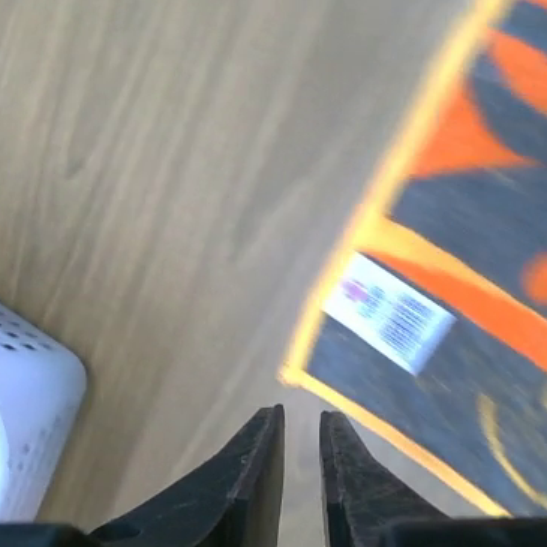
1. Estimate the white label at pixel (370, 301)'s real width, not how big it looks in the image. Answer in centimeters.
3.0
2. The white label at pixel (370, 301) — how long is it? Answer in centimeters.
5.0
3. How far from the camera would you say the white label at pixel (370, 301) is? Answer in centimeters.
25.6
